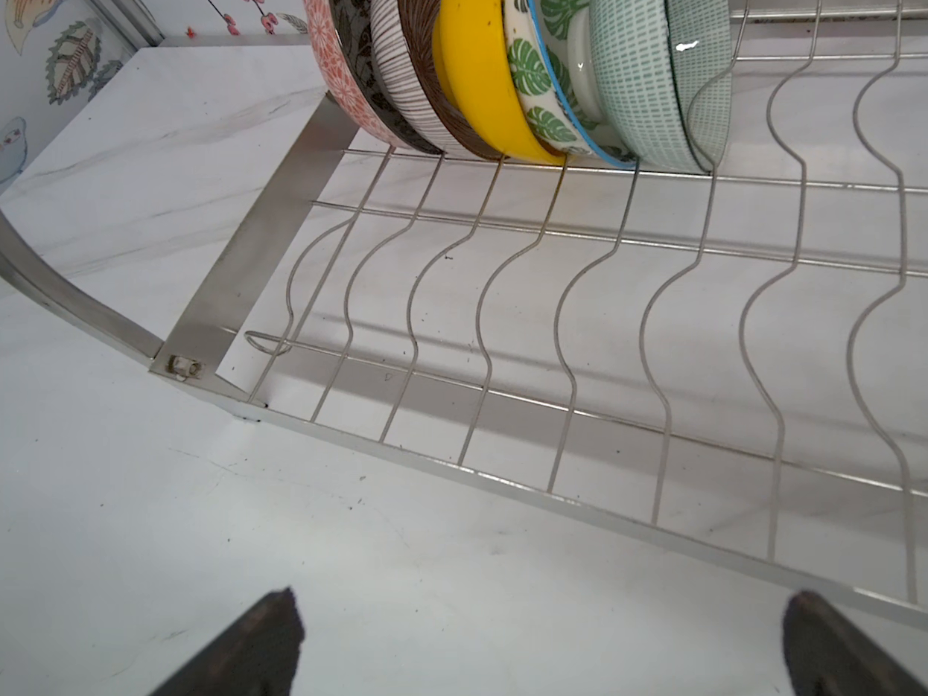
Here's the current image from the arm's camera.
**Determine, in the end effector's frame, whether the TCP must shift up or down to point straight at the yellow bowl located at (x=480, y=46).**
Up.

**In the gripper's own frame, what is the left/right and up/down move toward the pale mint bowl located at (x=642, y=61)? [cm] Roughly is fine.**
4 cm to the right and 9 cm up.

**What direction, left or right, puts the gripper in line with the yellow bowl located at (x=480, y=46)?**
Left.

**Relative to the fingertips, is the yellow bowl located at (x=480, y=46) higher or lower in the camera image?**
Higher.

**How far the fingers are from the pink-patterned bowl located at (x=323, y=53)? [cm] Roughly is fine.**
26 cm.

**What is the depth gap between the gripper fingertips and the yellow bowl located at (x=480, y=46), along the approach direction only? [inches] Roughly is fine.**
7 in.

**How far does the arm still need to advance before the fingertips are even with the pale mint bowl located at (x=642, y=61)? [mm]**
151 mm.

